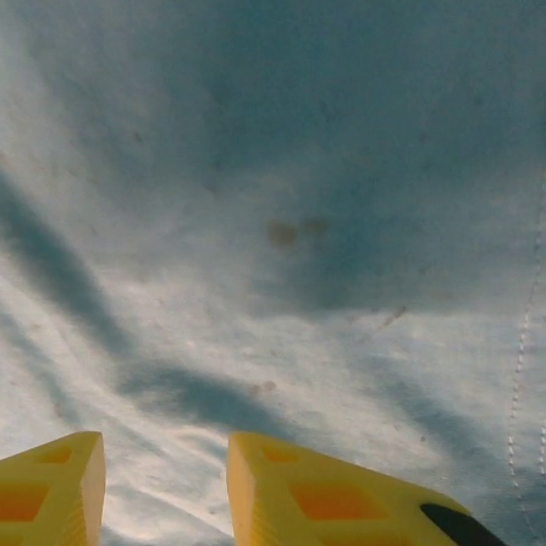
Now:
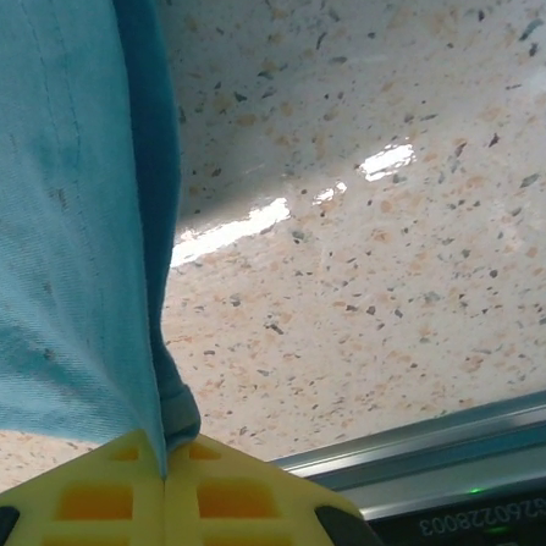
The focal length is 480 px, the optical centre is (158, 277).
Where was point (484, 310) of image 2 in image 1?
out of view
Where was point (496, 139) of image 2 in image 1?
out of view
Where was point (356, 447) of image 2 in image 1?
out of view
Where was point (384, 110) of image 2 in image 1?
out of view
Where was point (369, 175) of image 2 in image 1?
out of view
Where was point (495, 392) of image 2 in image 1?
out of view
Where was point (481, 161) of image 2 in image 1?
out of view
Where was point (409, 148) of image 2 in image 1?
out of view
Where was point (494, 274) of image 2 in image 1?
out of view
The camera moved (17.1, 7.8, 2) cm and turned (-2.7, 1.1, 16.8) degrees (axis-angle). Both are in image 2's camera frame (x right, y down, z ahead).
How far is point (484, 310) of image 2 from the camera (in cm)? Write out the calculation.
Match in image 1: out of view, so can't triangulate
Estimated depth ≈ 13.2 cm
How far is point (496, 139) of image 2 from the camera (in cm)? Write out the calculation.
Match in image 1: out of view, so can't triangulate
Estimated depth ≈ 10.6 cm
